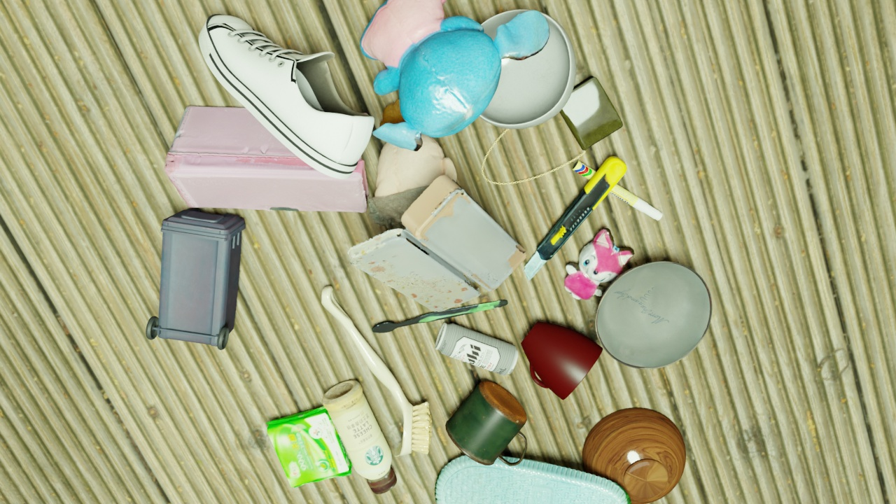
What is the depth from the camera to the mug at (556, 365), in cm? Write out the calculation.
Edges: (525, 334), (586, 376)
Actual size parallel to the image plane ≈ 9.8 cm
Size in the image = √((586 − 525)² + (376 − 334)²) = 74 px
Focal length ≈ 640 px
Distance from the camera = focal length × actual size / size in the image = 640 × 9.8 / 74 = 84.8 cm
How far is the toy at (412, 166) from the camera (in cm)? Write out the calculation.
Edges: (394, 101), (456, 181)
Actual size parallel to the image plane ≈ 12.4 cm
Size in the image = √((456 − 394)² + (181 − 101)²) = 101 px
Distance from the camera = focal length × actual size / size in the image = 640 × 12.4 / 101 = 78.6 cm
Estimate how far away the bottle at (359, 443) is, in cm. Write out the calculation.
Edges: (337, 384), (387, 491)
Actual size parallel to the image plane ≈ 16.6 cm
Size in the image = √((387 − 337)² + (491 − 384)²) = 118 px
Distance from the camera = focal length × actual size / size in the image = 640 × 16.6 / 118 = 90.0 cm
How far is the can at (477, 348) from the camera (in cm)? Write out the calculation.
Edges: (437, 335), (516, 363)
Actual size parallel to the image plane ≈ 11.3 cm
Size in the image = √((516 − 437)² + (363 − 335)²) = 84 px
Distance from the camera = focal length × actual size / size in the image = 640 × 11.3 / 84 = 86.1 cm
